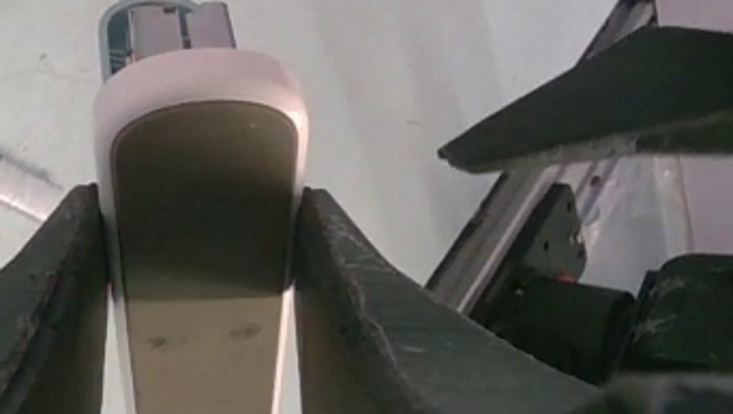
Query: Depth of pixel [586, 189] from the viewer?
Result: ~66.5cm
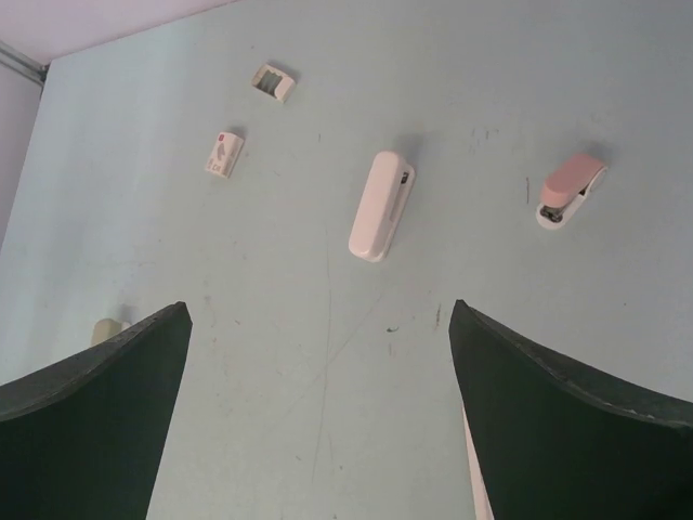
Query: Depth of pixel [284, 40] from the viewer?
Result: ~60.8cm
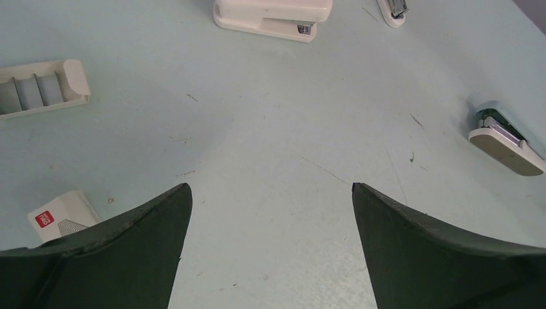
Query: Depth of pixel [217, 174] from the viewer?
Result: ~23.6cm
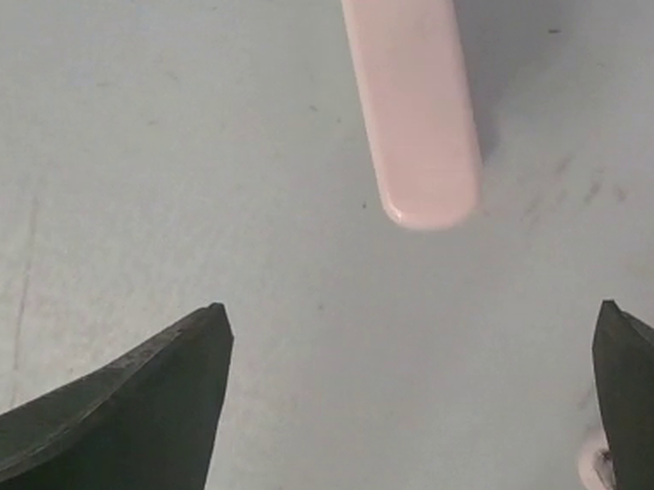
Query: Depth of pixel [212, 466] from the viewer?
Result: ~29.1cm
